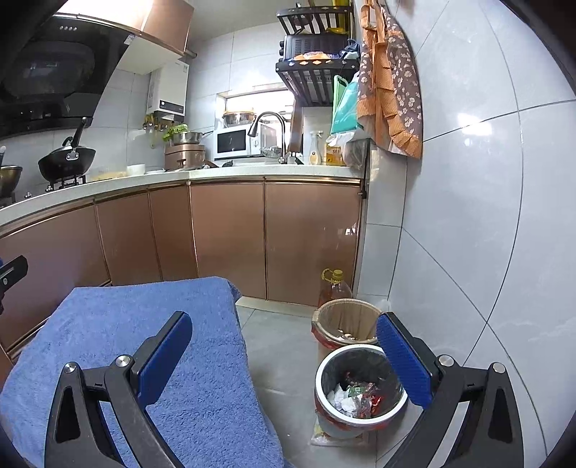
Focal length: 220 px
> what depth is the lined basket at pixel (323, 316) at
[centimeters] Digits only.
79.7
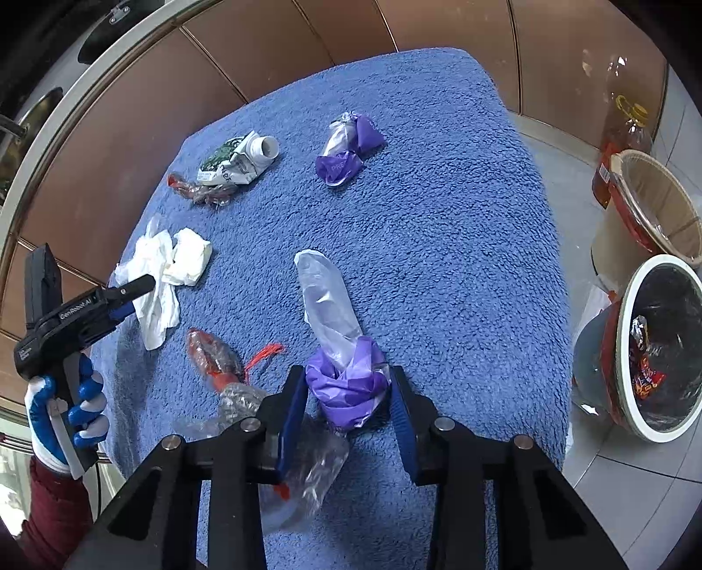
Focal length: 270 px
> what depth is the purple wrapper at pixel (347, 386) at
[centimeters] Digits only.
10.2
